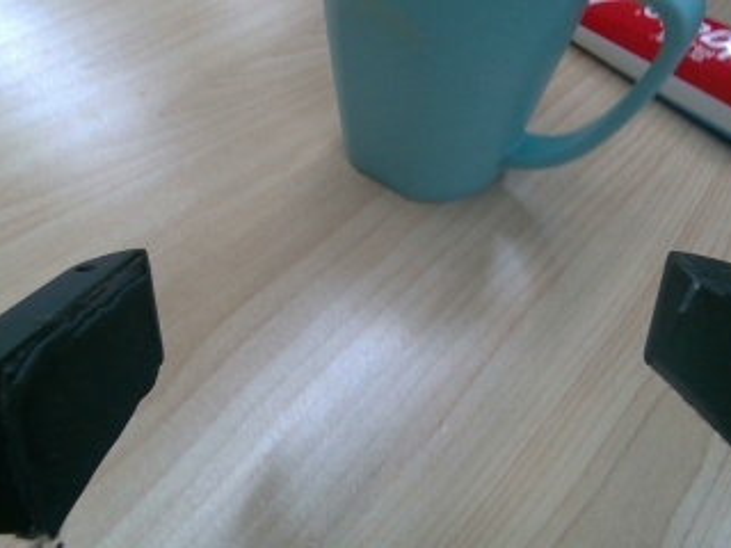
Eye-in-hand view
I want to know how far the spot at (x=483, y=163) is from the camera.
Options: 30.3 centimeters | 11.1 centimeters | 50.0 centimeters | 18.3 centimeters
-> 18.3 centimeters
Is the spot at (x=467, y=524) farther from the camera than the spot at (x=533, y=334), or is it the other way around?
Options: the spot at (x=533, y=334) | the spot at (x=467, y=524)
-> the spot at (x=533, y=334)
Estimate the camera's range to the spot at (x=601, y=359).
Options: 8.7 centimeters | 4.6 centimeters | 16.4 centimeters
-> 16.4 centimeters
Give me the direct distance from the spot at (x=533, y=334) to the spot at (x=467, y=524).
Options: 6.5 centimeters | 14.0 centimeters
-> 6.5 centimeters
How far away does the spot at (x=510, y=172) sit from the point where this was shot?
Options: 29.3 centimeters | 20.9 centimeters | 41.1 centimeters
-> 20.9 centimeters
Length of the straight line joining the spot at (x=510, y=172) and the spot at (x=601, y=359)?
Options: 4.3 centimeters | 8.6 centimeters | 2.2 centimeters
-> 8.6 centimeters
The spot at (x=202, y=113) or the spot at (x=366, y=247), which one's closer?
Options: the spot at (x=202, y=113) | the spot at (x=366, y=247)
-> the spot at (x=366, y=247)
